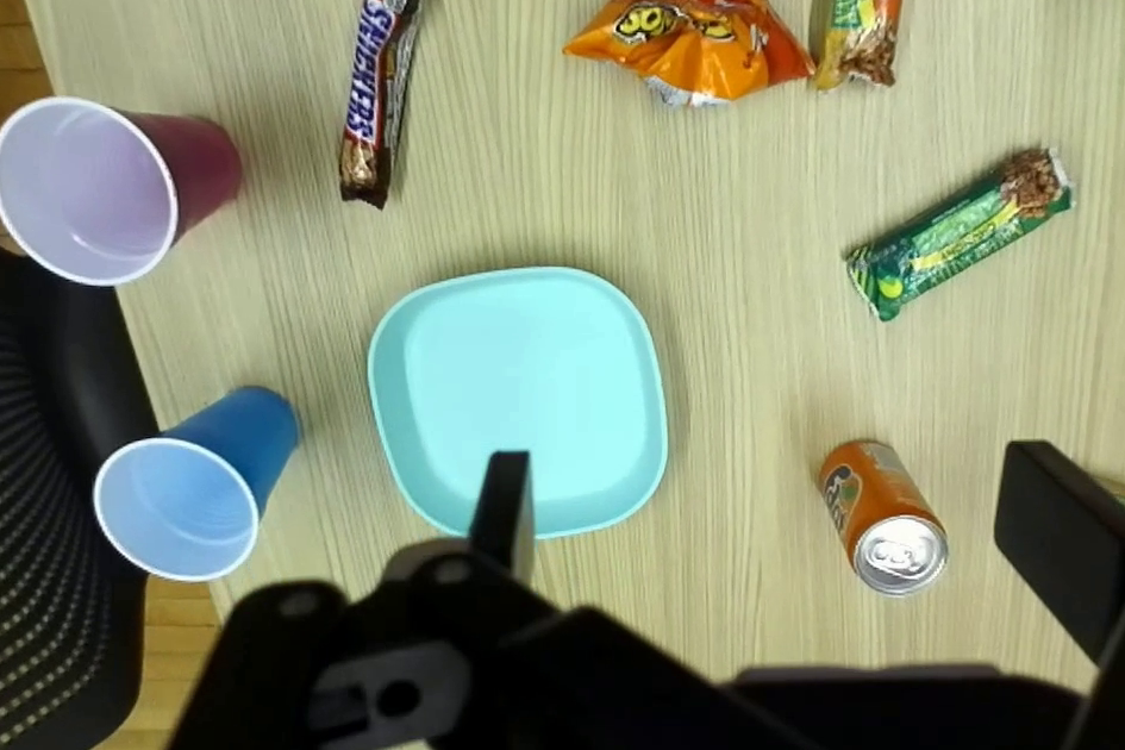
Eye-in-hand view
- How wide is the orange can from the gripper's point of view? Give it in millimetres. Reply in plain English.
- About 55 mm across.
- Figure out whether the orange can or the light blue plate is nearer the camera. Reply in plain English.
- It looks like the orange can is nearer.
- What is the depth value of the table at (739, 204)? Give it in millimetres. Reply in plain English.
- I'd estimate 536 mm.
